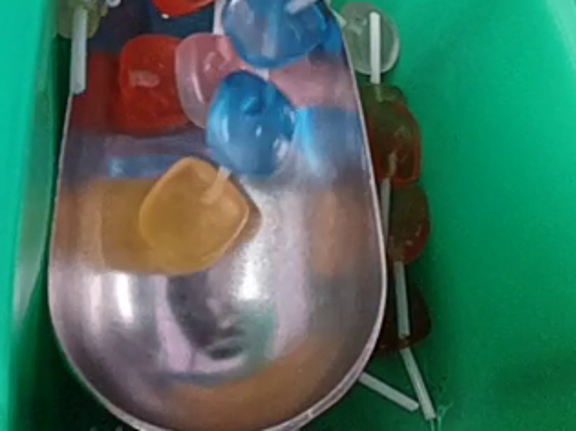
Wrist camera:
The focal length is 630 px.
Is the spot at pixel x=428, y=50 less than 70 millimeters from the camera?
no

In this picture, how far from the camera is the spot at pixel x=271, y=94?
approx. 117 millimeters

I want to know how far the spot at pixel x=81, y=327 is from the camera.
approx. 97 millimeters

